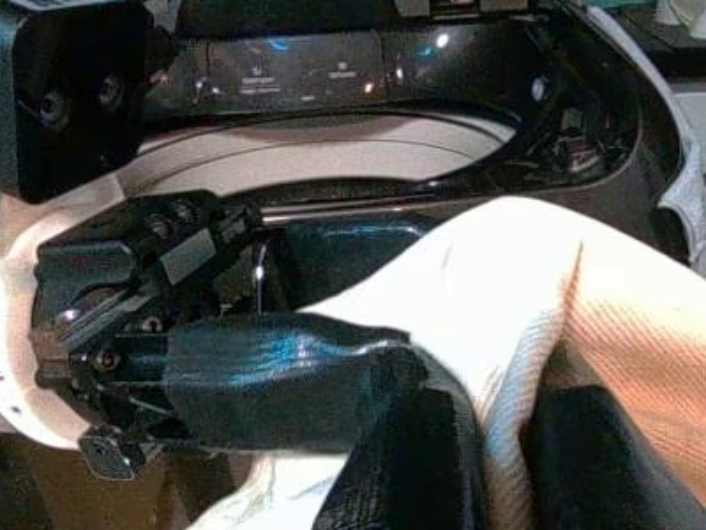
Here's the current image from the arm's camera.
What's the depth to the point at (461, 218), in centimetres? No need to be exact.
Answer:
12
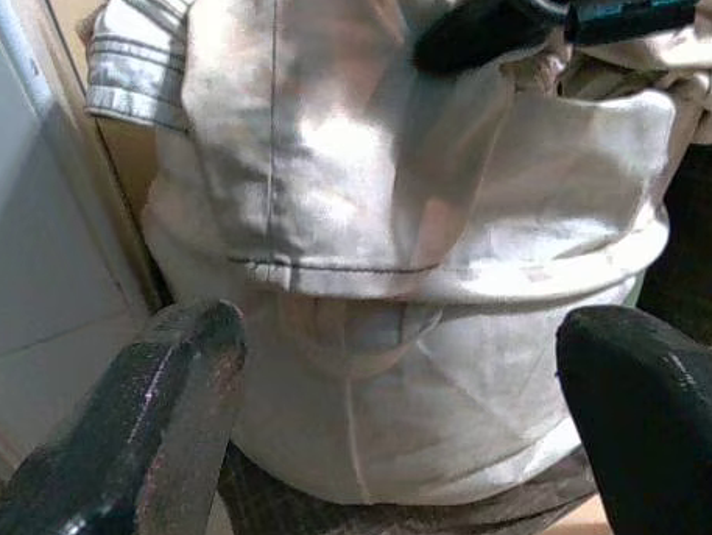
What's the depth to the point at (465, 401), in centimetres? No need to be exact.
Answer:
35
